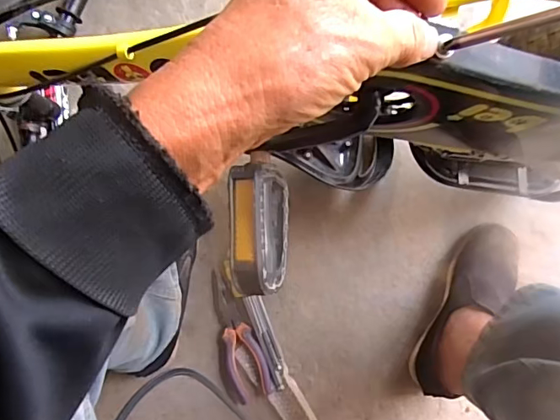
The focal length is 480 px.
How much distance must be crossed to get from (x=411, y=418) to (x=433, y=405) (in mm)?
38

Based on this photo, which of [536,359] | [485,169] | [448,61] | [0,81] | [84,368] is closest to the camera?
[84,368]

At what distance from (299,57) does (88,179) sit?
0.269 feet

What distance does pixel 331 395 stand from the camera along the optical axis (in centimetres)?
69.7

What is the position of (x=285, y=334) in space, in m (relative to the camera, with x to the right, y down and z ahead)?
(0.008, 0.180, 0.691)

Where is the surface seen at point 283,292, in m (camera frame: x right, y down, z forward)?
(0.005, 0.119, 0.693)

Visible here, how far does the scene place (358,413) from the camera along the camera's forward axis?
701 mm

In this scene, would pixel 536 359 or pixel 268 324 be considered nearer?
pixel 536 359

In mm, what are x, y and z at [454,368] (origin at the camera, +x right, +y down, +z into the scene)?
(228, 207, 625)

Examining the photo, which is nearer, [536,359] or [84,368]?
[84,368]

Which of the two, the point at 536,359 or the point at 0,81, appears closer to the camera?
the point at 0,81

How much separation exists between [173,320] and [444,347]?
1.178 feet

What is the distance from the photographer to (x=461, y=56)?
0.23 metres

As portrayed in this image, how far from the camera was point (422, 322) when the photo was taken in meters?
0.71

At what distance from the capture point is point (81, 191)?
15.6 cm

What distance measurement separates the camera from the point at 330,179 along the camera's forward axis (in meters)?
0.63

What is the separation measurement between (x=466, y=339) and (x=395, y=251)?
0.531 ft

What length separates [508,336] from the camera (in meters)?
0.53

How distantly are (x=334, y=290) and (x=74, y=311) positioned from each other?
1.827ft

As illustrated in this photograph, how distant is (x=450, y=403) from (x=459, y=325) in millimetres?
162

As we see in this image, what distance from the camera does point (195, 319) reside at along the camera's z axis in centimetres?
67.8

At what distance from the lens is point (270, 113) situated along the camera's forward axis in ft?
0.57

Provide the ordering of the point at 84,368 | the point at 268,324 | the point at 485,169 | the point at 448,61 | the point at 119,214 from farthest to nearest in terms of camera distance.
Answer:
the point at 268,324 → the point at 485,169 → the point at 448,61 → the point at 84,368 → the point at 119,214
